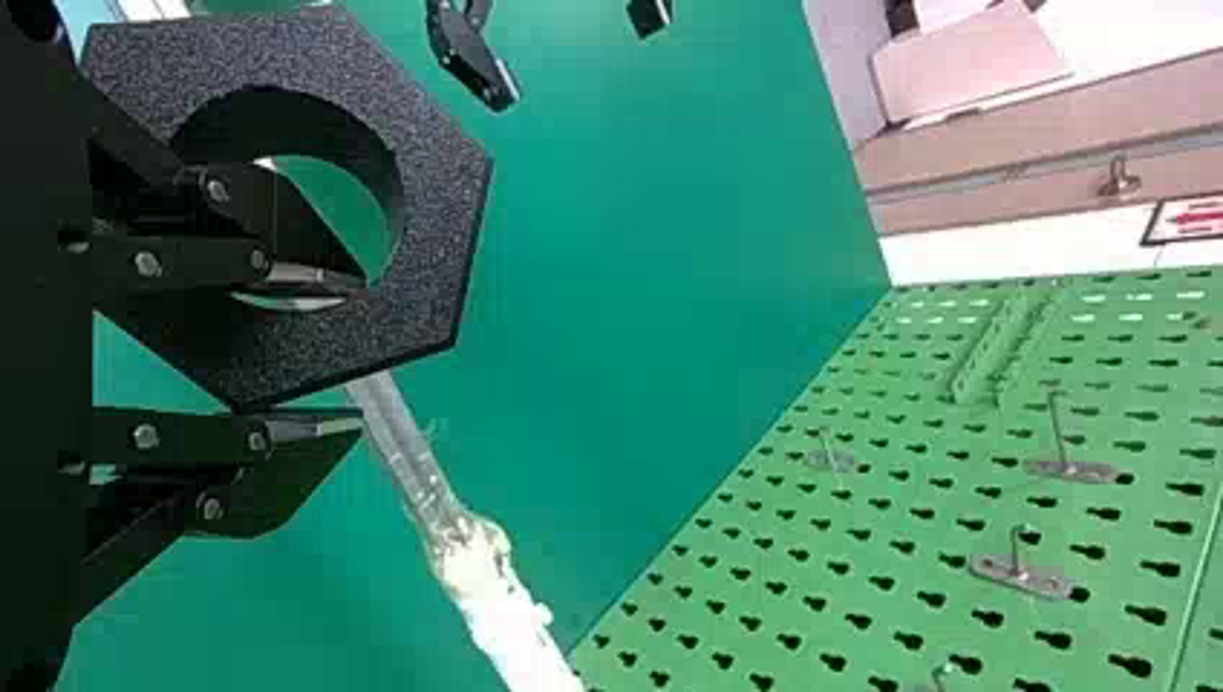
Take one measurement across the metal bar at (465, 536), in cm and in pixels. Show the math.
Actual size ≈ 3.6 cm
Opposite edges: (427, 558), (490, 523)
Size in the image = √((490 − 427)² + (558 − 523)²) = 72 px
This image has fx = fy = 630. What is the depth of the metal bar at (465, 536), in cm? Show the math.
Depth = focal length × actual size ÷ size in the image = 630 × 3.6 ÷ 72 = 31.5 cm
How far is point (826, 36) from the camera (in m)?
2.106
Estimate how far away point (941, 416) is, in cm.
79.1
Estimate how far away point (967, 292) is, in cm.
101.2
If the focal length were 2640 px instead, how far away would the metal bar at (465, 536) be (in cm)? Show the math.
Depth = focal length × actual size ÷ size in the image = 2640 × 3.6 ÷ 72 = 132.0 cm
